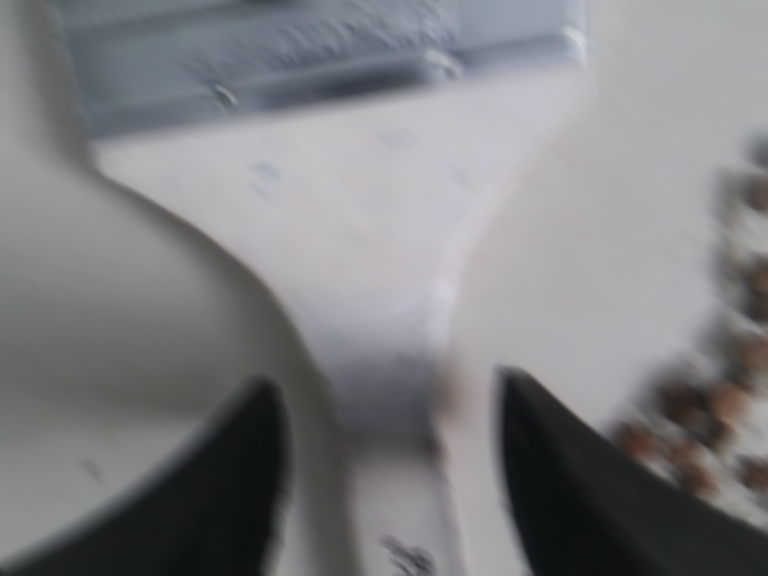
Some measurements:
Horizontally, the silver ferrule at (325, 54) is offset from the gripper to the left.
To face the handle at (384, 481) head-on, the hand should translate 1 mm left and 16 mm down.
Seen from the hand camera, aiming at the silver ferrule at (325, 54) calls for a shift up.
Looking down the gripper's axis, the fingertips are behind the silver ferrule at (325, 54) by 10 mm.
